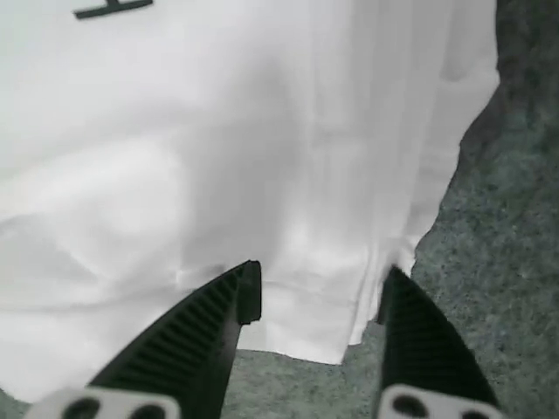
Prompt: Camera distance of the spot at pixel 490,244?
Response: 15.1 centimeters

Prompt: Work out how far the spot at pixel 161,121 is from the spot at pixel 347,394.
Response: 14.9 centimeters

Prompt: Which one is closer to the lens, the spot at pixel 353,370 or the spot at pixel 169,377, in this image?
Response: the spot at pixel 169,377

